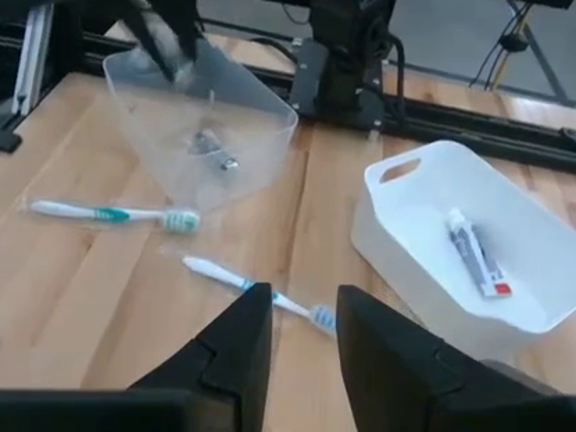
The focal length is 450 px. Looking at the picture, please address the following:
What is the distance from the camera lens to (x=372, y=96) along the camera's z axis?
2.016 ft

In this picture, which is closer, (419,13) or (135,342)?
(135,342)

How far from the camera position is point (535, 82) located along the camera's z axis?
9.255 ft

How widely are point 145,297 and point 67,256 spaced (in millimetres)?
84

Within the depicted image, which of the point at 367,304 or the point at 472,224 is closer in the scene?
the point at 367,304

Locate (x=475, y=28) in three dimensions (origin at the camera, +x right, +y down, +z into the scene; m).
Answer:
(1.267, -1.270, 3.108)

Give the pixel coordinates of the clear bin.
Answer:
[204, 125]

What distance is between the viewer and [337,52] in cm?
54.5

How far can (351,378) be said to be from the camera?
3.57 inches

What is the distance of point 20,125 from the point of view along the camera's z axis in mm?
503

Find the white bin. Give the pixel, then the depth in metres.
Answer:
(553, 270), 0.420 metres

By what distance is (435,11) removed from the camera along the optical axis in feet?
10.535

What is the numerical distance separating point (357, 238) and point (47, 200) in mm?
308

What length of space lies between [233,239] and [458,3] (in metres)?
3.617

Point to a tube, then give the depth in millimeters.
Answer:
(476,253), 449 millimeters

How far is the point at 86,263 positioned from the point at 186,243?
0.296ft

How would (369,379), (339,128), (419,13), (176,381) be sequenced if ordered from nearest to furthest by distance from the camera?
(176,381) < (369,379) < (339,128) < (419,13)

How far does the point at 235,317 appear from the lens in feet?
0.276

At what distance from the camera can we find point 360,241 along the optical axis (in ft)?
1.455

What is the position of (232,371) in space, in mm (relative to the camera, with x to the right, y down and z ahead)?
(-8, 22, 64)
